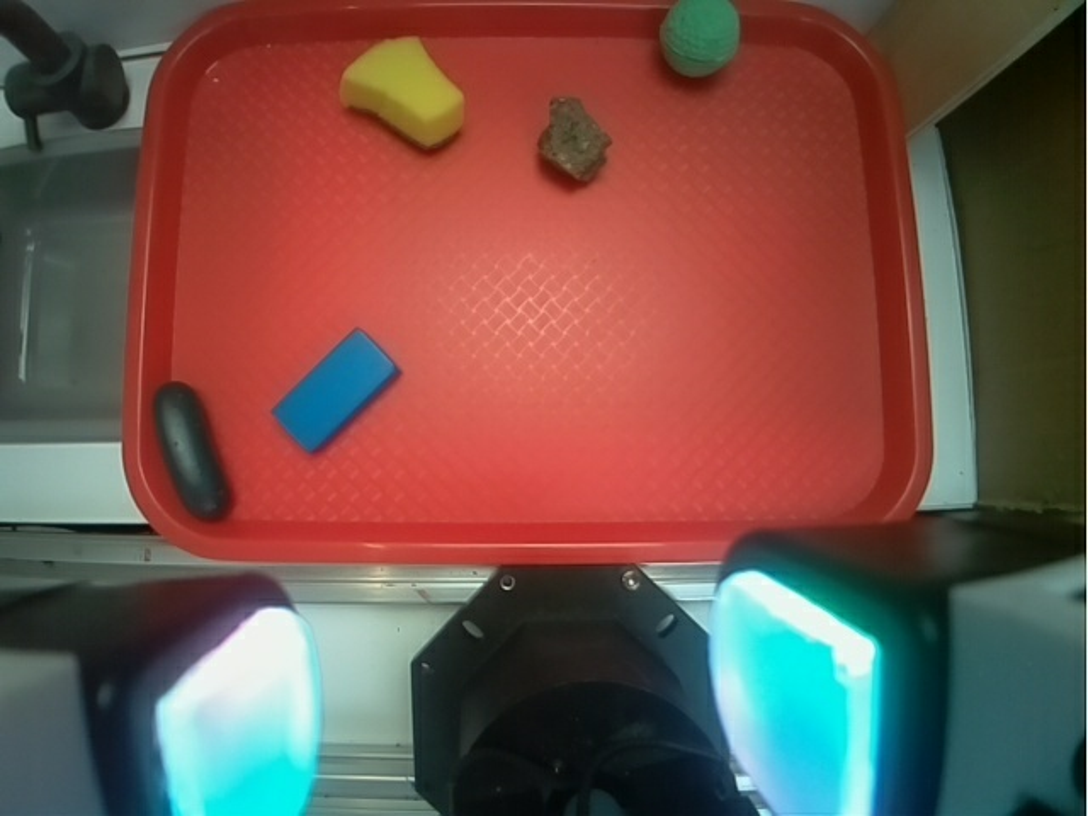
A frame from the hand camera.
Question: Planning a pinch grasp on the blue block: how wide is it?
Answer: That'd be about 3.4 centimetres.

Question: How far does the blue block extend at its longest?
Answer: 6.8 centimetres or so.

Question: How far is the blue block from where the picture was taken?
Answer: 30.1 centimetres, roughly.

